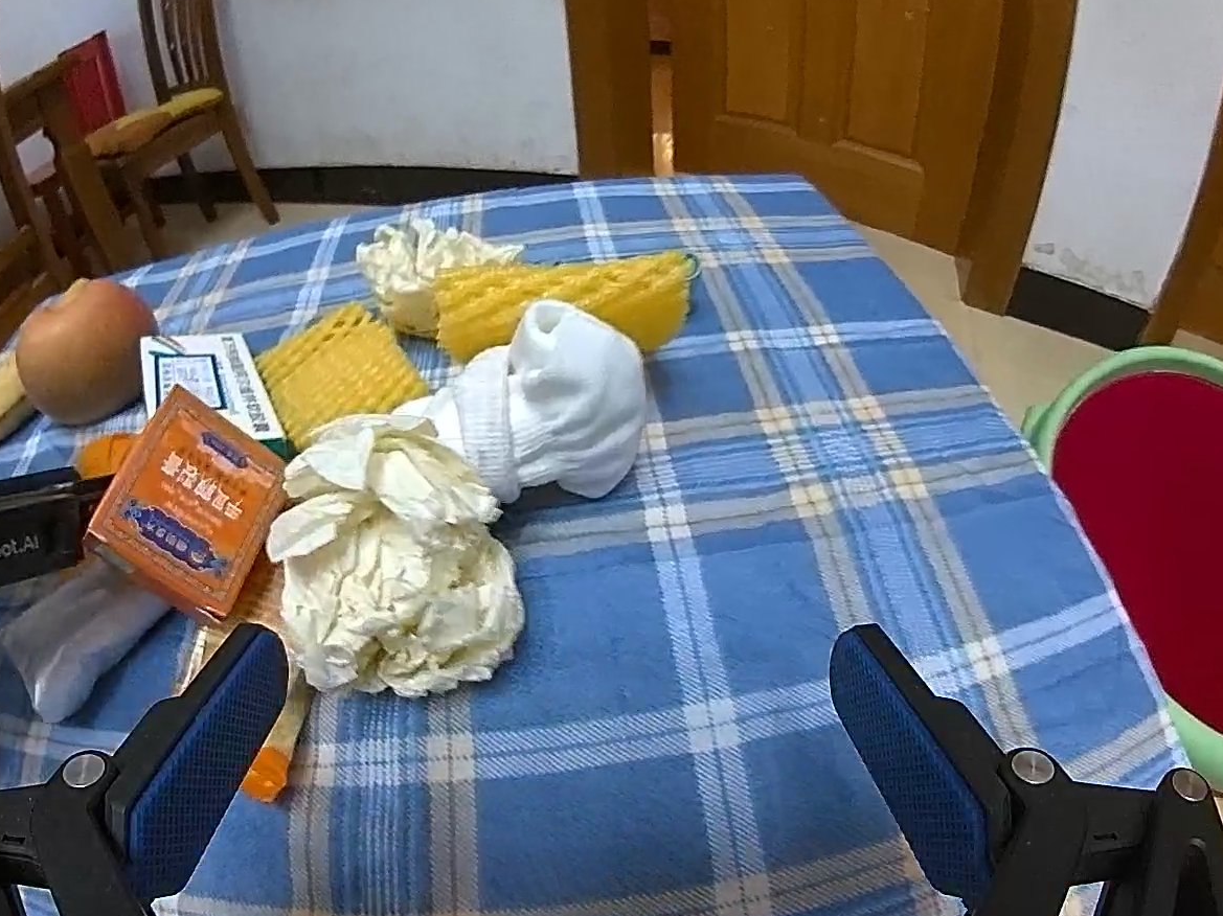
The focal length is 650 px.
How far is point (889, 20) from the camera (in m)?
1.04
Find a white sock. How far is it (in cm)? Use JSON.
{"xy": [568, 395], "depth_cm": 16.8}
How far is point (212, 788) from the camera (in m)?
0.07
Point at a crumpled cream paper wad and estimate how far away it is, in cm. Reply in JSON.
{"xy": [390, 563], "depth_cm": 14.5}
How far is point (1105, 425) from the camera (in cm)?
27.3
